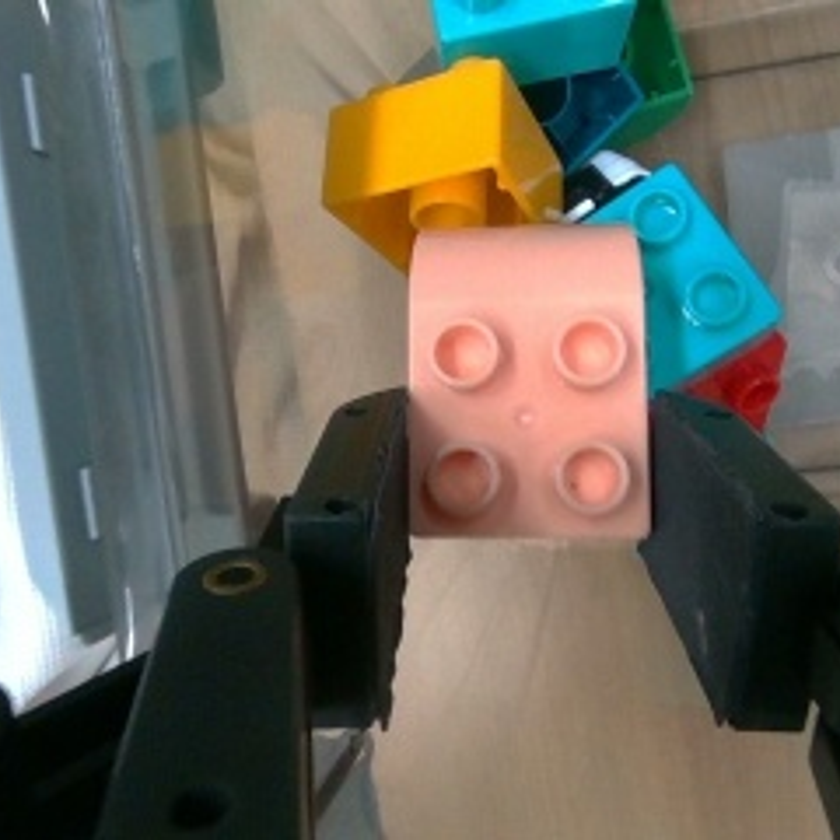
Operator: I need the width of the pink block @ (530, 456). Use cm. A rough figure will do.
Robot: 3
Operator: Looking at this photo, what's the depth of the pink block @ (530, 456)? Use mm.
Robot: 103
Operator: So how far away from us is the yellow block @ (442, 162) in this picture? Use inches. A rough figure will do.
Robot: 5
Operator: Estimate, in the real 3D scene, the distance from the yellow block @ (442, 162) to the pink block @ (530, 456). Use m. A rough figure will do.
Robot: 0.05
